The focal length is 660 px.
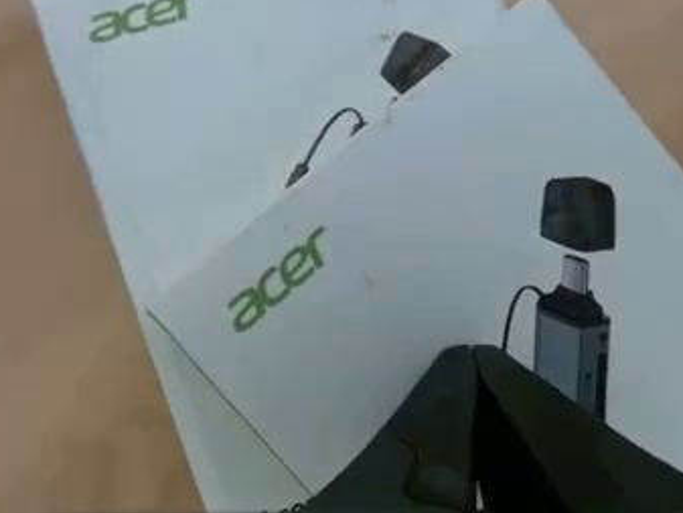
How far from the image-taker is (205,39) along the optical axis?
120mm

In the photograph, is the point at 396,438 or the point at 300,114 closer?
the point at 396,438

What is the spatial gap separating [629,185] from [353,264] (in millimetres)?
54

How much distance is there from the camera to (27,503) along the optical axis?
0.401 feet

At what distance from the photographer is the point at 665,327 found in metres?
0.12

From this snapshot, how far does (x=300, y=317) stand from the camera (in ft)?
0.38

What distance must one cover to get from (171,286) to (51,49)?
0.05m

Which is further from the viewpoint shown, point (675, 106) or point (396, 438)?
point (675, 106)

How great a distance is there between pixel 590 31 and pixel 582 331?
0.185 feet

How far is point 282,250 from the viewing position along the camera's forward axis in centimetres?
11.7

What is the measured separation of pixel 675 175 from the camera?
4.69 inches

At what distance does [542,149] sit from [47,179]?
8.9 centimetres

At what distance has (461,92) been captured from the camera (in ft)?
0.39

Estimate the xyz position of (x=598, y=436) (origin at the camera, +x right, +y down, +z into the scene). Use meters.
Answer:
(0.028, 0.020, 0.070)

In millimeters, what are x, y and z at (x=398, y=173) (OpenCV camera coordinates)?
(10, -15, 118)

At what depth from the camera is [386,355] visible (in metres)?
0.12

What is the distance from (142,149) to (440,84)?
0.06 m

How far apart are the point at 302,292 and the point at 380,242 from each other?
16mm

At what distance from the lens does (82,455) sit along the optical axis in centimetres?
12.2

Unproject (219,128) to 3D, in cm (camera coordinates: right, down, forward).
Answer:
(-2.2, -2.3, 12.0)
